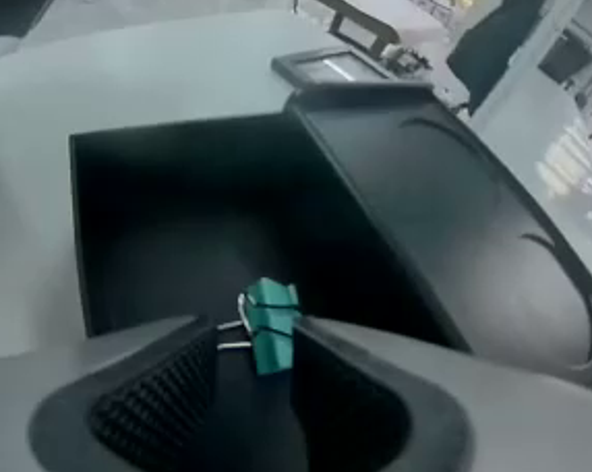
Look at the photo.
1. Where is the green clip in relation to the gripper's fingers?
The green clip is between the tips of the two gripper fingers.
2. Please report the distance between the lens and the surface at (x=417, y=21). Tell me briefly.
About 45.3 in.
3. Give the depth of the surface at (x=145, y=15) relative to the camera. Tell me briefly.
66.0 in from the camera.
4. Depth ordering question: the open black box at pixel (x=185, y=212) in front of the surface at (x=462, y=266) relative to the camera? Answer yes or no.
no
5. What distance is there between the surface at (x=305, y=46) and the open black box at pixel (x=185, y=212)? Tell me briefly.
Estimated: 12.2 in.
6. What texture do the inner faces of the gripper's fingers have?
They have a ridged, grid-like texture.
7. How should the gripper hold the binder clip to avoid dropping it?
Grip it firmly by its body
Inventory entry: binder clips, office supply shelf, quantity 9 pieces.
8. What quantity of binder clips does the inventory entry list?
9 pieces
